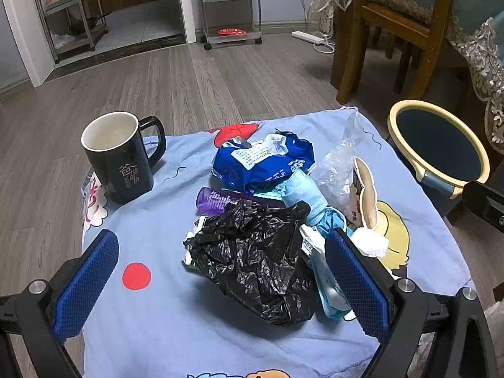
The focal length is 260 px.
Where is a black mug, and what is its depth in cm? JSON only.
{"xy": [124, 156], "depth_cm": 30.7}
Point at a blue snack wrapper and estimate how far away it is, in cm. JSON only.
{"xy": [262, 160], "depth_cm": 31.4}
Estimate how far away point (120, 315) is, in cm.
24.5
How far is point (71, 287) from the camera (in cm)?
6.7
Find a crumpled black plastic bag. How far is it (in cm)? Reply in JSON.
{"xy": [258, 257], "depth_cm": 20.8}
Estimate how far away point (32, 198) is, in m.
0.71
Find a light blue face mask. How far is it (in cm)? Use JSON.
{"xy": [302, 196], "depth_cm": 26.7}
